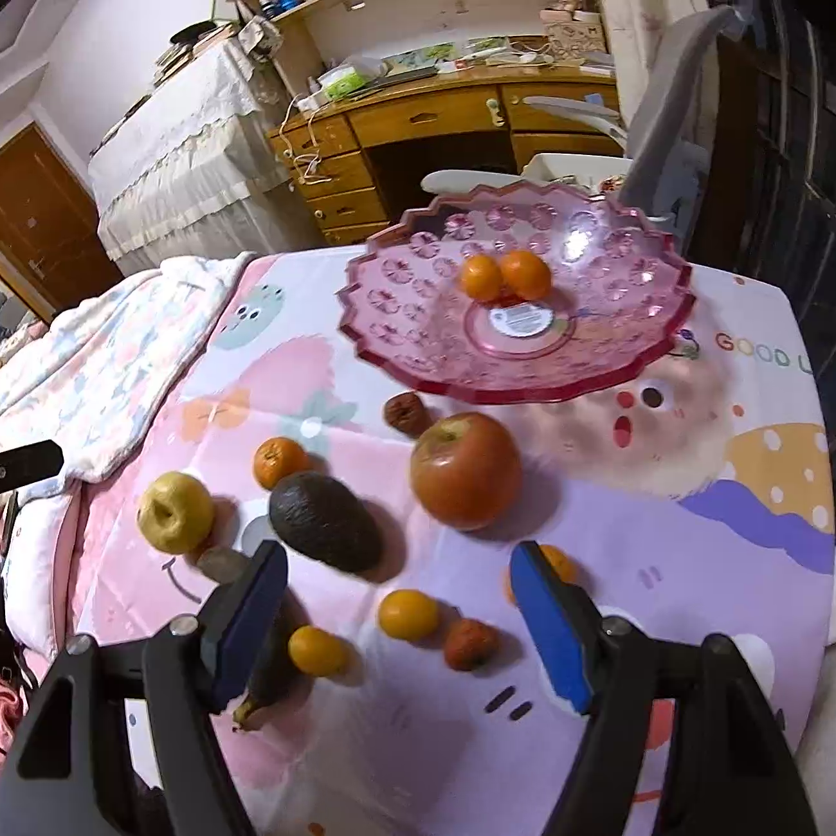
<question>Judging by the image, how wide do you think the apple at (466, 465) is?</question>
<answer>Something like 6.3 cm.</answer>
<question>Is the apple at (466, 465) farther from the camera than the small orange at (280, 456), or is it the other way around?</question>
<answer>My answer is the small orange.</answer>
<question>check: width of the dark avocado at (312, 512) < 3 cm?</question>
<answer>no</answer>
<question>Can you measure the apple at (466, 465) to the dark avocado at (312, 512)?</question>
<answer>About 9.3 cm, straight-line.</answer>
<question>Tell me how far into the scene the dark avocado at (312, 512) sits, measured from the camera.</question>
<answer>About 22.6 cm from the camera.</answer>
